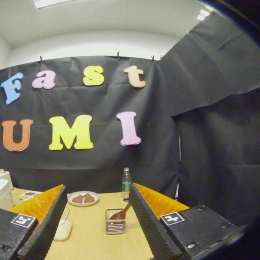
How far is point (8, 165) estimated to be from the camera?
675 mm

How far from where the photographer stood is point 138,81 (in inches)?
48.23

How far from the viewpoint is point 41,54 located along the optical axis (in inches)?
38.71

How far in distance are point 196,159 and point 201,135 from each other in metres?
0.20

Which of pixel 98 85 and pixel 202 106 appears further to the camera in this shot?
pixel 98 85

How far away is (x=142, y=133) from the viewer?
3.571 feet

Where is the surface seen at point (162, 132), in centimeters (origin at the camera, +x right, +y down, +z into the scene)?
(28.6, 2.0, 112.5)

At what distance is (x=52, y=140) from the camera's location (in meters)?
0.89

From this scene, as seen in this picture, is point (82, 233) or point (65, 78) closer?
point (82, 233)

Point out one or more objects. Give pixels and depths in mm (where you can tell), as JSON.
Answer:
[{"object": "bottle", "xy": [126, 184], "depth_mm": 736}, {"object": "wire holder", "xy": [115, 225]}, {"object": "table", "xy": [94, 247]}]

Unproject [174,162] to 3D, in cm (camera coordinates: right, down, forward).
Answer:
(40.9, 31.1, 108.6)

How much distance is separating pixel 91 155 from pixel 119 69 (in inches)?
39.58

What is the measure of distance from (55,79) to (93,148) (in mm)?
806

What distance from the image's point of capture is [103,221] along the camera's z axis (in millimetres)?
443

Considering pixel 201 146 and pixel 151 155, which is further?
pixel 151 155

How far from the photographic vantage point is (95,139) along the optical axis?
997 mm

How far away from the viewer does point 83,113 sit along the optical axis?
1.03 meters

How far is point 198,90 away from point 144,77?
1.960ft
